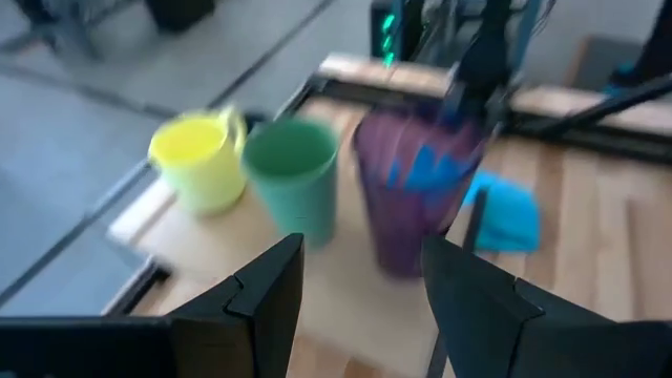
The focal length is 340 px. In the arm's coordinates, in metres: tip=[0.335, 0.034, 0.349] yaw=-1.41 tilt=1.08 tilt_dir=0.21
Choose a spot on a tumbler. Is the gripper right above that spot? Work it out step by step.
Tumbler: at (412, 194)
Going straight down, the gripper lands: below the image
Offset right in the image ≈ 0.029 m
Offset up in the image ≈ 0.085 m
Image right, in the arm's axes = (cos(yaw), sin(yaw)) = (cos(-1.41), sin(-1.41)) = (0.160, -0.987)
Image up, in the arm's axes = (-sin(yaw), cos(yaw)) = (0.987, 0.160)
Move = offset right × image right + offset up × image up = 0.029 × (0.160, -0.987) + 0.085 × (0.987, 0.160) = (0.089, -0.015) m
New position = tip + move = (0.335, 0.034) + (0.089, -0.015) = (0.424, 0.019) m
Length of the move = √(0.089² + (-0.015)²) = 0.090 m
Lined up (within 0.02 m)? 0.090 ≥ 0.02, so no
